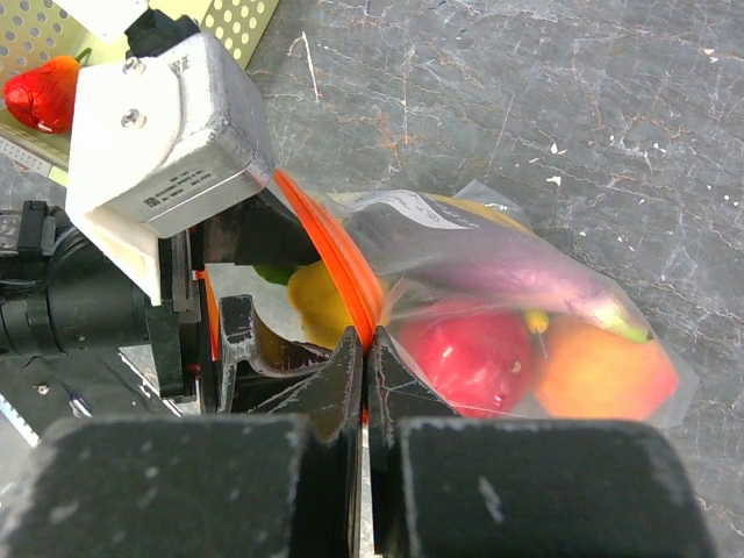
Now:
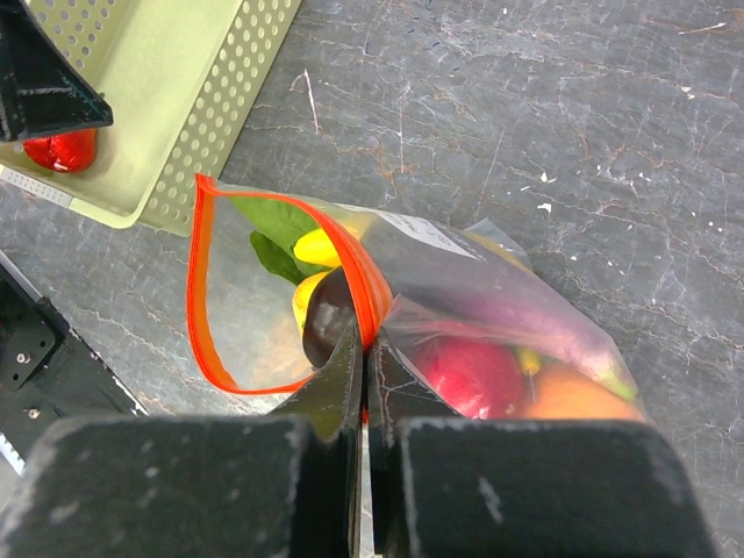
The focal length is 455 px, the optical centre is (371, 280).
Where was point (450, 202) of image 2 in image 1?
[456, 175]
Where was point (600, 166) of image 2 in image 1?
[613, 137]
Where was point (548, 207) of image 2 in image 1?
[557, 180]
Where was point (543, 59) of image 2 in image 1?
[556, 19]
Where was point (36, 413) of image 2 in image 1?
[45, 389]
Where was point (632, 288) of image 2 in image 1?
[642, 265]
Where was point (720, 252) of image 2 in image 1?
[734, 227]
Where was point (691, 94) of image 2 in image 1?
[713, 57]
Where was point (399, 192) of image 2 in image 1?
[403, 164]
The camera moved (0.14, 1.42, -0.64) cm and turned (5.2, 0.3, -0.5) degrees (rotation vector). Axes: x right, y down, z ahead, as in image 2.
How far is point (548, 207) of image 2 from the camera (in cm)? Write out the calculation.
In image 1: (557, 180)
Lens distortion: small
Corrected for the turn = (557, 180) rotated by (-5.2, -0.3, 0.5) degrees = (552, 224)
Disparity in y = 224 - 207 = 17 px
Pixels from centre = 224 - 280 = -56 px
Depth = (focal length * move down - pixels from centre * move ahead) / disparity = (455 * 1.42 - (-56) * (-0.64)) / 17 = (646.1 - 35.84) / 17 = 610.26 / 17 = 35.9 cm
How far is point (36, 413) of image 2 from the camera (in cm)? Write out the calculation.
In image 1: (45, 389)
Lens distortion: small
Corrected for the turn = (45, 389) rotated by (-5.2, -0.3, 0.5) degrees = (32, 431)
Disparity in y = 431 - 413 = 18 px
Pixels from centre = 431 - 280 = 151 px
Depth = (focal length * move down - pixels from centre * move ahead) / disparity = (455 * 1.42 - 151 * (-0.64)) / 18 = (646.1 - (-96.64)) / 18 = 742.74 / 18 = 41.3 cm
